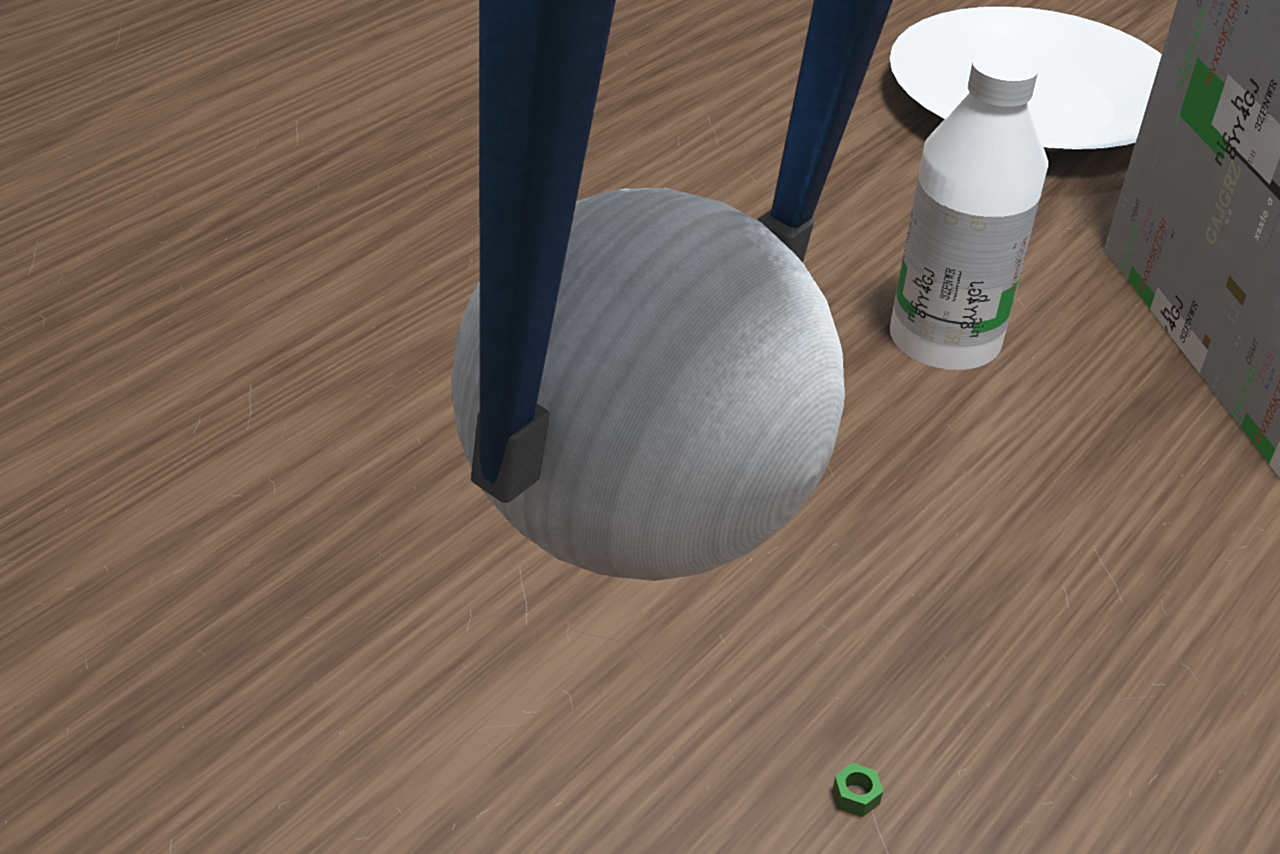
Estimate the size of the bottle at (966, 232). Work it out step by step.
True size ≈ 16.1 cm
Opposite edges: (933, 366), (1012, 51)
Size in pixels = √((1012 − 933)² + (366 − 51)²) = 325 px
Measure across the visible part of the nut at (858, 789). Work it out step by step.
True size ≈ 1.8 cm
Opposite edges: (834, 782), (880, 797)
Size in pixels = √((880 − 834)² + (797 − 782)²) = 48 px
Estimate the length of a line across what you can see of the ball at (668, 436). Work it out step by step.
True size ≈ 6.2 cm
Opposite edges: (622, 577), (742, 212)
Size in pixels = √((742 − 622)² + (577 − 212)²) = 384 px
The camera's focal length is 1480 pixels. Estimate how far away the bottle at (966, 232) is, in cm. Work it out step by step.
Distance = focal length × true size ÷ size in pixels = 1480 × 16.1 ÷ 325 = 73.3 cm
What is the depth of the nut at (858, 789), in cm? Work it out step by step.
Distance = focal length × true size ÷ size in pixels = 1480 × 1.8 ÷ 48 = 55.5 cm
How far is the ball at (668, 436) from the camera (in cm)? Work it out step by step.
Distance = focal length × true size ÷ size in pixels = 1480 × 6.2 ÷ 384 = 23.9 cm
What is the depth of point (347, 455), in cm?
68.9
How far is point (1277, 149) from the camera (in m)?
0.676
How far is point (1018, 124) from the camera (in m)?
0.679
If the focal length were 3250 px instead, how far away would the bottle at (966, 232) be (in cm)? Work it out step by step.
Distance = focal length × true size ÷ size in pixels = 3250 × 16.1 ÷ 325 = 161.0 cm
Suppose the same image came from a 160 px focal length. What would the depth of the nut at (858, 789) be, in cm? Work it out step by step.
Distance = focal length × true size ÷ size in pixels = 160 × 1.8 ÷ 48 = 6.0 cm
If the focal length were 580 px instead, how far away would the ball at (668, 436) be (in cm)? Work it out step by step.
Distance = focal length × true size ÷ size in pixels = 580 × 6.2 ÷ 384 = 9.4 cm
